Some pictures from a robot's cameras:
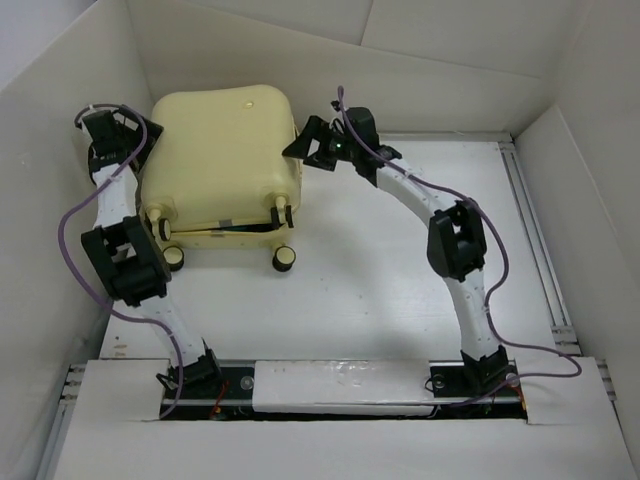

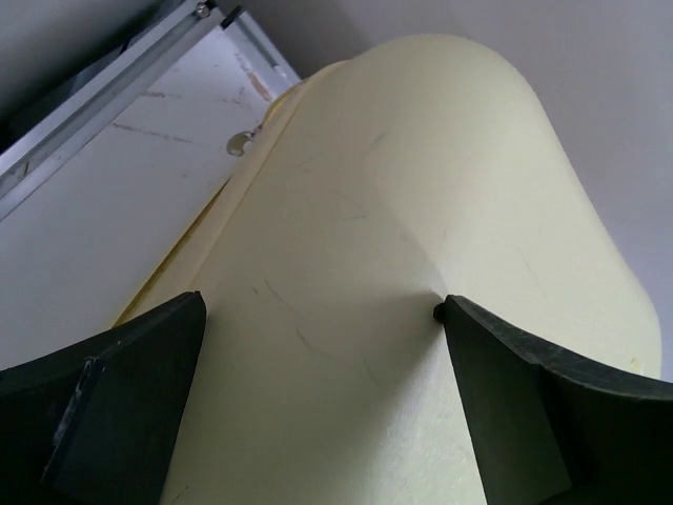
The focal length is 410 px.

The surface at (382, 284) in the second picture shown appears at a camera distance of one hundred forty-two millimetres.
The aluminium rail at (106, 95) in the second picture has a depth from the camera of two hundred ninety-four millimetres.
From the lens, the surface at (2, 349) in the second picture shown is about two hundred forty-nine millimetres away.
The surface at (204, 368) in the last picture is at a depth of one hundred thirty-three millimetres.
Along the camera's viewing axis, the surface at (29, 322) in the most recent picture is two hundred fifty-eight millimetres out.
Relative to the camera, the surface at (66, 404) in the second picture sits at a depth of seventy-five millimetres.
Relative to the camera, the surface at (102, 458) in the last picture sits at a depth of eighty-seven millimetres.
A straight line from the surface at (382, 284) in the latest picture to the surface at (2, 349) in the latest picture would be two hundred fifty millimetres long.
